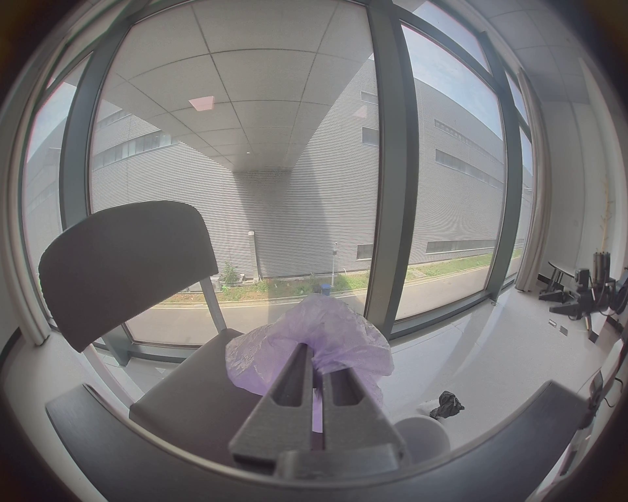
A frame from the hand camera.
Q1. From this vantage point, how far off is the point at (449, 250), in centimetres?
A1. 89.5 centimetres or so.

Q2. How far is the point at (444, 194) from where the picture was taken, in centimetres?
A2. About 76.3 centimetres.

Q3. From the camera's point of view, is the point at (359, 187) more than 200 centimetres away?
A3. nope

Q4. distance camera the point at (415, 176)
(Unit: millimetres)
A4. Maybe 539 millimetres.

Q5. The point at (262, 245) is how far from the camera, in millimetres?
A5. 645 millimetres or so.

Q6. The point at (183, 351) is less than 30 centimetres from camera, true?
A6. nope

